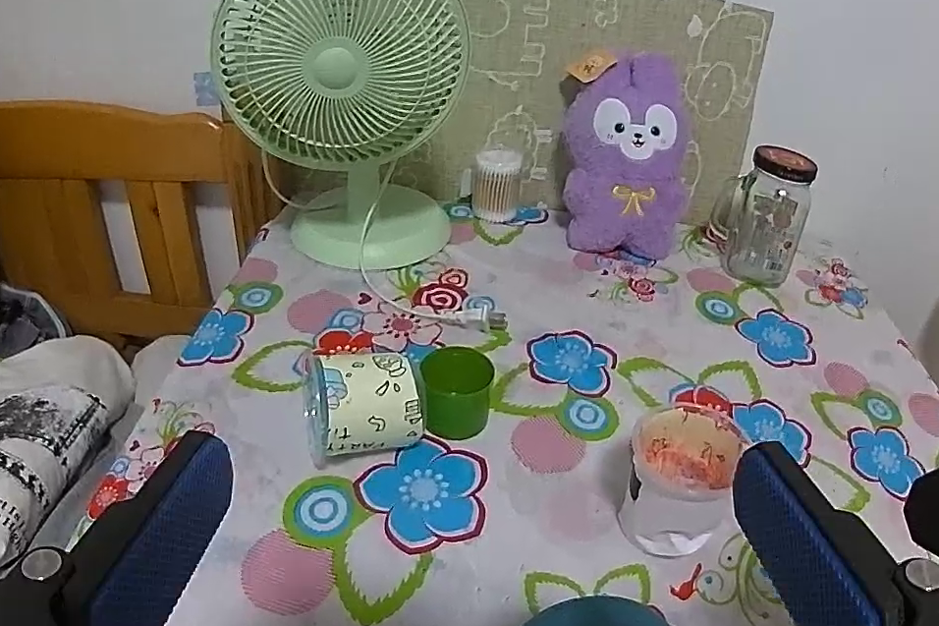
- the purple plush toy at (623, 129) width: 12.4 cm.
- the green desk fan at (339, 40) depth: 43.8 cm.
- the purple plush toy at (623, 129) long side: 20.9 cm.
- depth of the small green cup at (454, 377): 43.0 cm.
